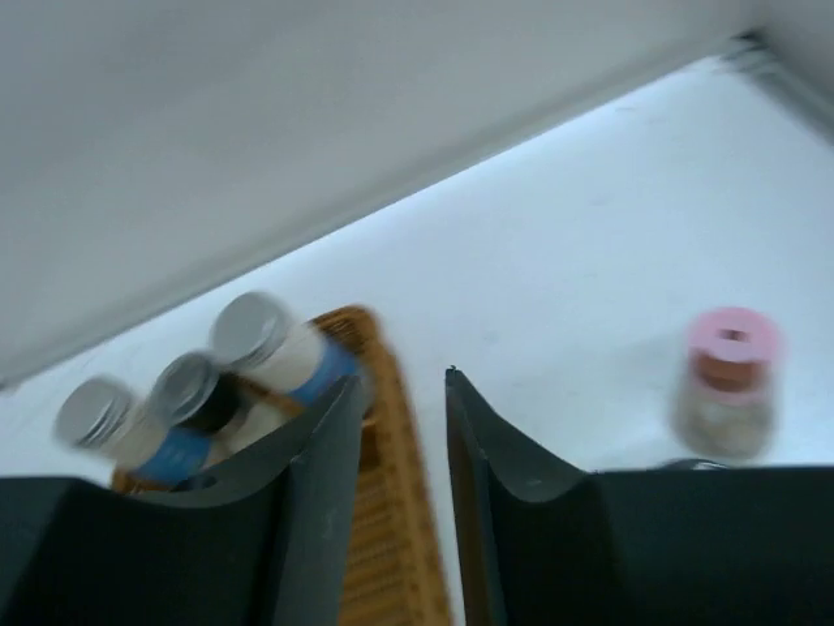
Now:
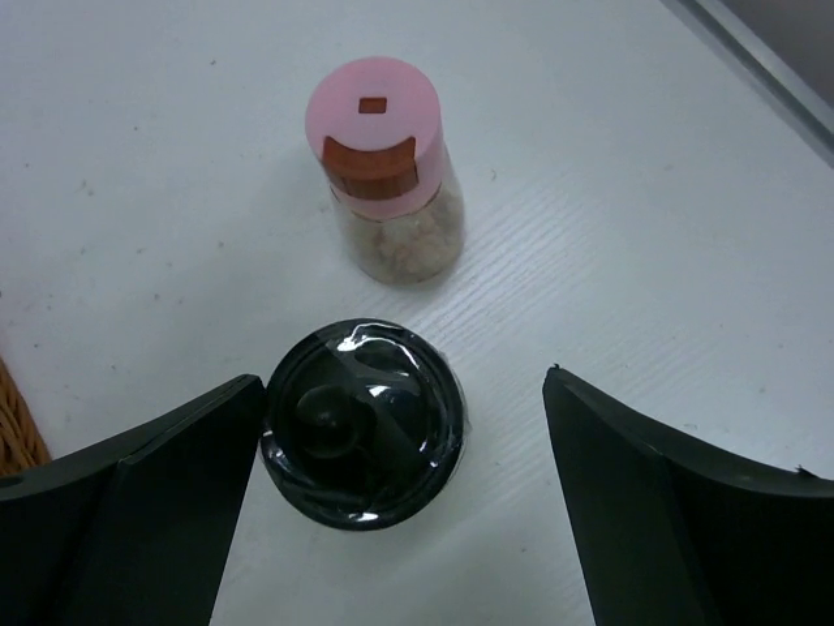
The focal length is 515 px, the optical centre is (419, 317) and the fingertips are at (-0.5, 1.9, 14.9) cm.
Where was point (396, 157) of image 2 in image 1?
[739, 369]
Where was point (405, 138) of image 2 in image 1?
[747, 360]
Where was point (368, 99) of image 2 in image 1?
[727, 332]
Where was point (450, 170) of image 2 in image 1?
[770, 387]
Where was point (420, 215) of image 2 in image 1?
[739, 409]
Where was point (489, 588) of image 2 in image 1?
out of view
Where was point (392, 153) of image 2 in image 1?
[737, 366]
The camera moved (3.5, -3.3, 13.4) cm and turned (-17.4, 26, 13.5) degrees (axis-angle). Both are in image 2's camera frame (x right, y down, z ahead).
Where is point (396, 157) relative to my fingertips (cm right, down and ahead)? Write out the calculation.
In image 1: (739, 369)
Lens distortion: too large to triangulate
Depth by eye ≈ 16.8 cm
Right of the camera = (x - centre x) × depth / focal length = (396 - 419) × 16.8 / 515 = -0.8 cm
Down from the camera = (y - centre y) × depth / focal length = (157 - 317) × 16.8 / 515 = -5.2 cm
Offset = (right, down, depth) - fingertips = (-0.8, -5.2, 16.8) - (-0.5, 1.9, 14.9) = (-0.3, -7.1, 1.9) cm
Between the fingers? no
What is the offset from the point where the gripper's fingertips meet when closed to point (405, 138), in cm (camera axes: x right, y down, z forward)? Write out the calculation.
In image 1: (747, 360)
Lens distortion: too large to triangulate
Depth by eye ≈ 16.8 cm
Right of the camera = (x - centre x) × depth / focal length = (405 - 419) × 16.8 / 515 = -0.5 cm
Down from the camera = (y - centre y) × depth / focal length = (138 - 317) × 16.8 / 515 = -5.8 cm
Offset = (right, down, depth) - fingertips = (-0.5, -5.8, 16.8) - (-0.5, 1.9, 14.9) = (0.0, -7.7, 1.9) cm
Between the fingers? no
